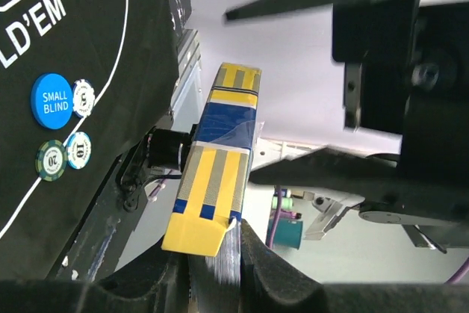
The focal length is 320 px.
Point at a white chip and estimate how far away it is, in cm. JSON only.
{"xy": [83, 89], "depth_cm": 33.7}
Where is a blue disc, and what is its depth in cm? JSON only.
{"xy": [51, 95], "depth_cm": 29.0}
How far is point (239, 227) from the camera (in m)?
0.095
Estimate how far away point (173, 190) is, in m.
0.696
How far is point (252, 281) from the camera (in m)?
0.076
